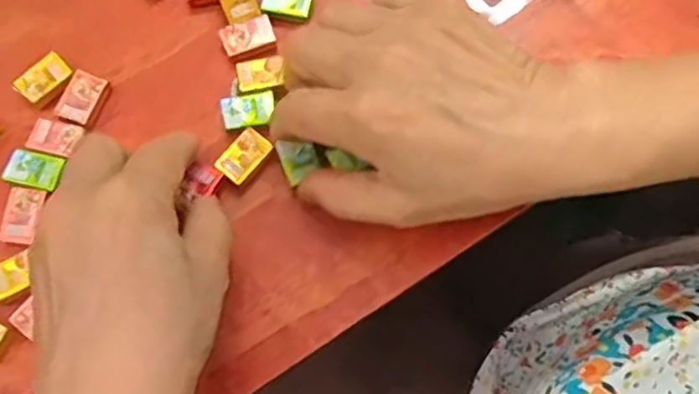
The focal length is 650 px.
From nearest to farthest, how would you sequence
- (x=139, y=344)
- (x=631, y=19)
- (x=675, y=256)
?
(x=139, y=344) → (x=631, y=19) → (x=675, y=256)

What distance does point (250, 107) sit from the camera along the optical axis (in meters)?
0.312

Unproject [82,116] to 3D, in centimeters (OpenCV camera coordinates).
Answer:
(-12.7, -3.8, 31.2)

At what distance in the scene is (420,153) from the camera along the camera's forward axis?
244 millimetres

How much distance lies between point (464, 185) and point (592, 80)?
63 mm

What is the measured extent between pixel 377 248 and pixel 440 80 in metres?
0.090

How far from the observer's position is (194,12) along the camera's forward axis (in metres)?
0.337

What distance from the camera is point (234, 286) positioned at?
29.7 cm

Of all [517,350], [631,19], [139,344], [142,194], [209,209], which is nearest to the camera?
[139,344]

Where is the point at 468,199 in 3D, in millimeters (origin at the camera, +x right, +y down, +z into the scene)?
(45, 1, 249)

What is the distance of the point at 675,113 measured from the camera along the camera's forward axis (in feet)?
0.797

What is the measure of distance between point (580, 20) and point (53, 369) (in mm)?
288

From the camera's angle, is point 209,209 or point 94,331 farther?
point 209,209

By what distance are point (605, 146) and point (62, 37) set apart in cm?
26.3

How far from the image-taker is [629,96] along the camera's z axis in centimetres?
24.5

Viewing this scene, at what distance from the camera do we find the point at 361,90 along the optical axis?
24.4 cm

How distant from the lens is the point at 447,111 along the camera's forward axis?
0.793 ft

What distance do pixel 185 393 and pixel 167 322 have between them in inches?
0.95

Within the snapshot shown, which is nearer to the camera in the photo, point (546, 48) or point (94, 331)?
point (94, 331)

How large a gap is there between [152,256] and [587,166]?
16.1 centimetres

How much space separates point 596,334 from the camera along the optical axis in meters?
0.342

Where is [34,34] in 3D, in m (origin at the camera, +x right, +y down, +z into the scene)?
(-0.159, -0.082, 0.330)

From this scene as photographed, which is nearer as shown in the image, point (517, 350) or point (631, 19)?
point (631, 19)
